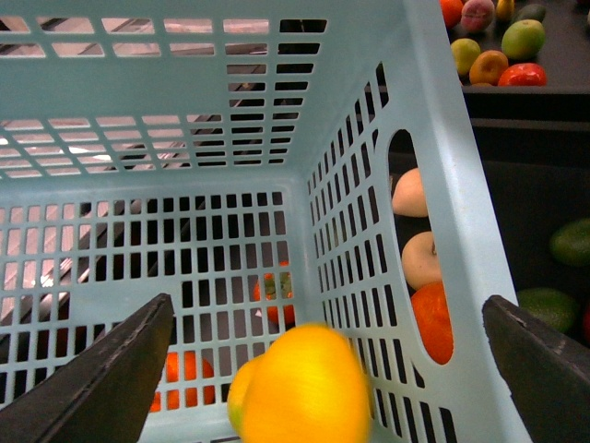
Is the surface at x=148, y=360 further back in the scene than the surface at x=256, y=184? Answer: No.
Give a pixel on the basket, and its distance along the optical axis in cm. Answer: x=460, y=184, 14.0cm
